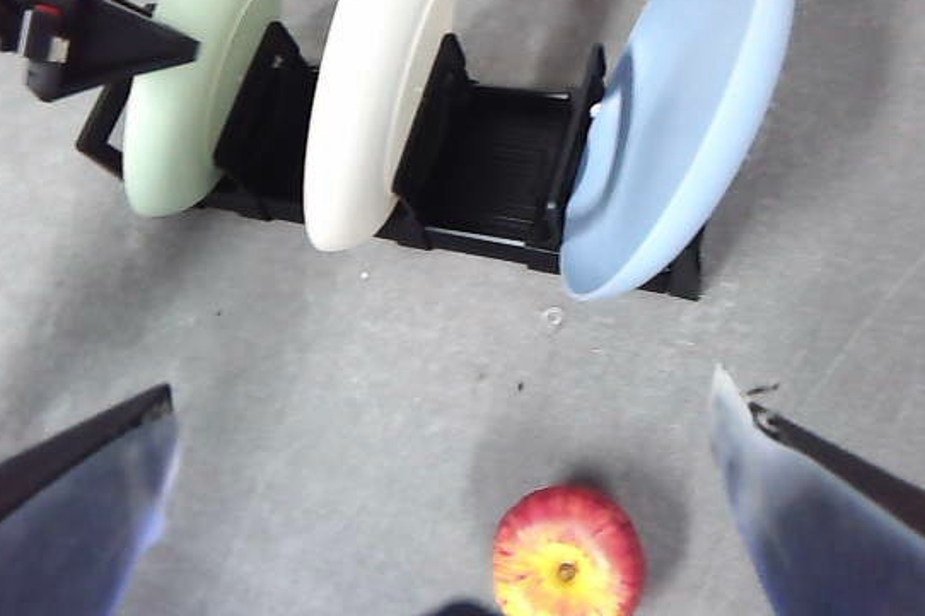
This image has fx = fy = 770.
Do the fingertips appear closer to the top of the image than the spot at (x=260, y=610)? Yes.
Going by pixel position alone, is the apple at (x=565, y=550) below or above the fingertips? In the picture, the apple at (x=565, y=550) is below the fingertips.
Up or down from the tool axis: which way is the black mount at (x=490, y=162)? It's down in the gripper's frame.
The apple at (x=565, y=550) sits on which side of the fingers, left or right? Pretty sure it's right.
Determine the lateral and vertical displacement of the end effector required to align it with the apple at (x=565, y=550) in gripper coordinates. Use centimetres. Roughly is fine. Go 5 centimetres right and 17 centimetres down.
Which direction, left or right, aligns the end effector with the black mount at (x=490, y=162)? I'm going with right.
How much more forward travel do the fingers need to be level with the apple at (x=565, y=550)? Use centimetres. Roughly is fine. 16 centimetres from the fingertips.
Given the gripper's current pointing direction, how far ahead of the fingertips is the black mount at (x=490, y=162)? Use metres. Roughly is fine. 0.36 metres ahead.
